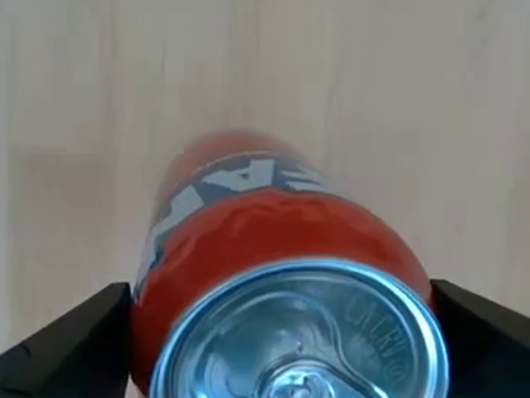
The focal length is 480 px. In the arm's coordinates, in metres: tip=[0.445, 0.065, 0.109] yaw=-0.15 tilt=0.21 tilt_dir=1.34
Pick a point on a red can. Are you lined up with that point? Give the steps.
Red can: pixel (275, 319)
Spot straight below the gripper: (276, 312)
Error right in the picture ≈ -0.003 m
Error up in the picture ≈ 0.007 m
Picture right, in the arm's axes = (cos(yaw), sin(yaw)) = (cos(-0.15), sin(-0.15)) = (0.989, -0.149)
Picture up, in the arm's axes = (-sin(yaw), cos(yaw)) = (0.149, 0.989)
Move = error right * picture right + error up * picture up = -0.003 * (0.989, -0.149) + 0.007 * (0.149, 0.989) = (-0.002, 0.007) m
Goal = tip + move = (0.445, 0.065) + (-0.002, 0.007) = (0.443, 0.072) m
Distance to move = sqrt((-0.002)^2 + 0.007^2) = 0.007 m
Lined up (within 0.02 m)? 0.007 < 0.02, so yes
